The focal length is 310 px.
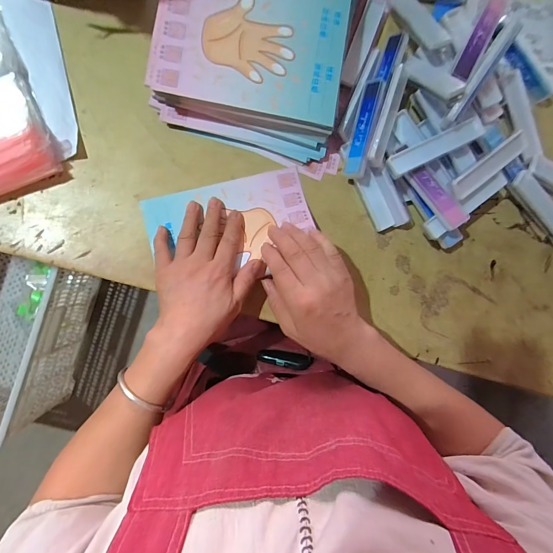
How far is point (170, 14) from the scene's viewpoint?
0.352 metres

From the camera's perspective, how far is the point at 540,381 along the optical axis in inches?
18.46

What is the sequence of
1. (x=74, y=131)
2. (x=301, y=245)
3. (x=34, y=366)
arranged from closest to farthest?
(x=301, y=245), (x=74, y=131), (x=34, y=366)

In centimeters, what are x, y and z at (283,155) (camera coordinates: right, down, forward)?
(0.9, -16.3, 42.0)

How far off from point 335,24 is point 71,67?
333 millimetres

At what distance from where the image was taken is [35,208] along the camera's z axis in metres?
0.392

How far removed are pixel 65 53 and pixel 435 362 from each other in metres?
0.639

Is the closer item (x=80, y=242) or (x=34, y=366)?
(x=80, y=242)

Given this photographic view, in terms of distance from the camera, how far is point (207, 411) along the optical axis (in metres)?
0.294

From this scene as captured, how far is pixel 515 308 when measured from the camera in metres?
0.465

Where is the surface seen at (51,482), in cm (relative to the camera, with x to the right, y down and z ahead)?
(-23.2, 21.1, 32.1)

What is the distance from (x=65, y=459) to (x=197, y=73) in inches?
17.50

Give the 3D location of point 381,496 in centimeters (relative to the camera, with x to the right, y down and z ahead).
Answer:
(7.4, 15.4, 21.9)

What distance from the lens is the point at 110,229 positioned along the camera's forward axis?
39.8cm

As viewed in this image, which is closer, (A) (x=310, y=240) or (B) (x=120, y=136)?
(A) (x=310, y=240)

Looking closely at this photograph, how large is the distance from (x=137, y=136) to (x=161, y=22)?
0.418 feet

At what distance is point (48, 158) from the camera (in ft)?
1.225

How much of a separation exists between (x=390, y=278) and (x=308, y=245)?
0.156 meters

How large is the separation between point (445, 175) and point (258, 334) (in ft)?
1.275

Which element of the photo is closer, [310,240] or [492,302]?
[310,240]

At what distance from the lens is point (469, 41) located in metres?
0.375

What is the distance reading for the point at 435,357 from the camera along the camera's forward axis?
0.443m

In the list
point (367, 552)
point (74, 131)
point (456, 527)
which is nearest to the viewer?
point (367, 552)
